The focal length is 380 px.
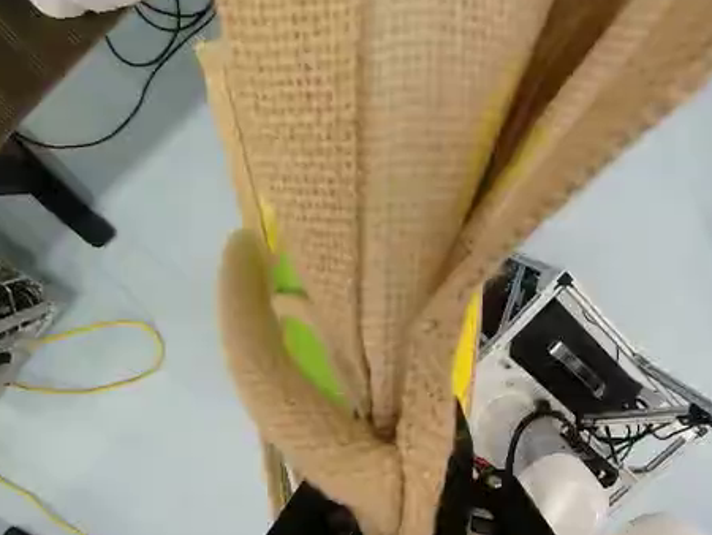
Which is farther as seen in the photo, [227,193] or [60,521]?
[60,521]

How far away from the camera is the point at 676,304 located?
1199 mm

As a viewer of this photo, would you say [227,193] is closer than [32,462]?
Yes

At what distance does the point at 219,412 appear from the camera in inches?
49.86

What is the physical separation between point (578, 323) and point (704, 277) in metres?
0.982

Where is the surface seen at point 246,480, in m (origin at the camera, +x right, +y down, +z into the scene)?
(-0.389, 0.755, 1.317)

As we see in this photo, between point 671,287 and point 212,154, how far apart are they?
152.0cm

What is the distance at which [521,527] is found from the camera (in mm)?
93

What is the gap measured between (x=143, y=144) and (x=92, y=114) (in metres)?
0.130

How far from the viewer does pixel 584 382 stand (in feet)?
2.097

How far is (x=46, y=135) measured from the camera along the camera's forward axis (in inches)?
44.02

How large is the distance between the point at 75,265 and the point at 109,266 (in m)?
0.090

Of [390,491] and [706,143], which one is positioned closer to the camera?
[390,491]

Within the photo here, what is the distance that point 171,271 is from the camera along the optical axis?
118.3 centimetres

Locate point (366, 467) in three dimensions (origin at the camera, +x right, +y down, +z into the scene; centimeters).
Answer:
(0.3, 5.9, 10.6)

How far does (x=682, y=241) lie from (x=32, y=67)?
1.610 m

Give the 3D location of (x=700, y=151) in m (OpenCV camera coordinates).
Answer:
(1.089, -0.376, 1.114)

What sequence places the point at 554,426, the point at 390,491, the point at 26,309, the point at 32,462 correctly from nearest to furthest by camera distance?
the point at 390,491, the point at 554,426, the point at 26,309, the point at 32,462

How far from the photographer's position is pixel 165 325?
3.974 ft

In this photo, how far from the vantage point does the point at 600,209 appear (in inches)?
45.31

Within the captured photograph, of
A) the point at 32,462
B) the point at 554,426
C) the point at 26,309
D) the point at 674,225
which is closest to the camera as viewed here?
the point at 554,426

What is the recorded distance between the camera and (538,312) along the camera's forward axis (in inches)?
25.49

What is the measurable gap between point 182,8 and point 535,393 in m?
1.214
